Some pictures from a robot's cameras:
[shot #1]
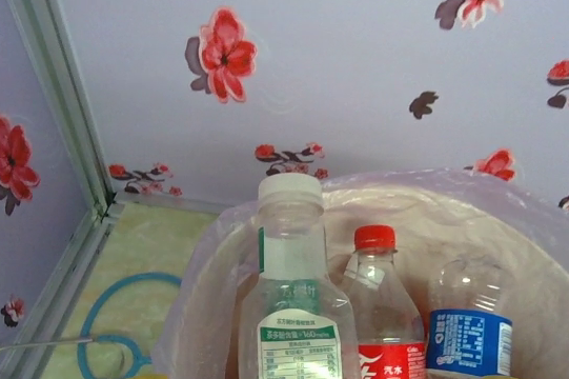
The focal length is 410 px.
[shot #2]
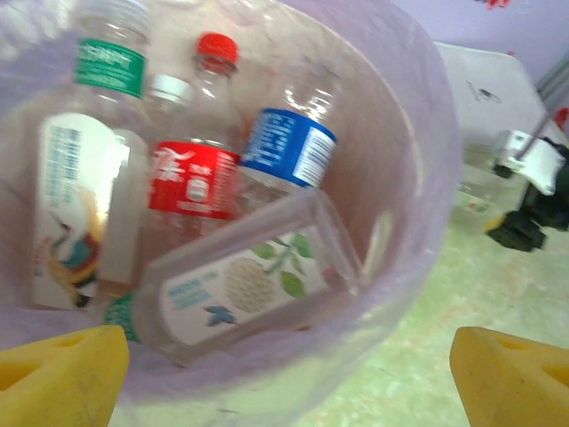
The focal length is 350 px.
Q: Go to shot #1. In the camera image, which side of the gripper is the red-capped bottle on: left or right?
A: Right
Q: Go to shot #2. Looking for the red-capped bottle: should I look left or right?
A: Left
